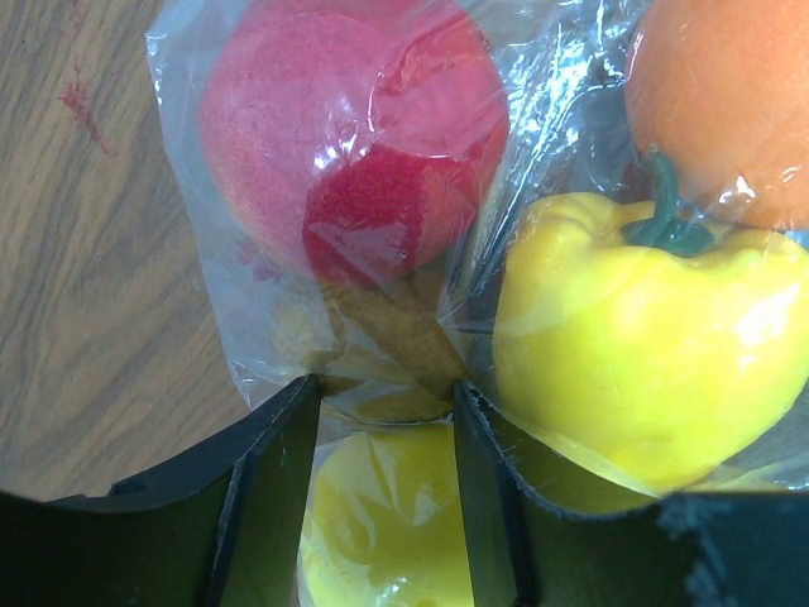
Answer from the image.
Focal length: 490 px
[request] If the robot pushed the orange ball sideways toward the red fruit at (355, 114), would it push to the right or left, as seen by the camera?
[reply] left
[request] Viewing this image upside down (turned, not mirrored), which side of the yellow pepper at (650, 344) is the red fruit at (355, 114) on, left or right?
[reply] right
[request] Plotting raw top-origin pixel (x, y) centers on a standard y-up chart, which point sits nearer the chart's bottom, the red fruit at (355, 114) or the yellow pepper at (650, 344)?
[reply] the red fruit
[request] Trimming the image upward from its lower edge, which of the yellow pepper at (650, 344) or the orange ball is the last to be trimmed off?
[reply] the orange ball
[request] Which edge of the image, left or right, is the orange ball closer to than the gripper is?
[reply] right
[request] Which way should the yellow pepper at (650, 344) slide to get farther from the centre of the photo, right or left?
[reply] right
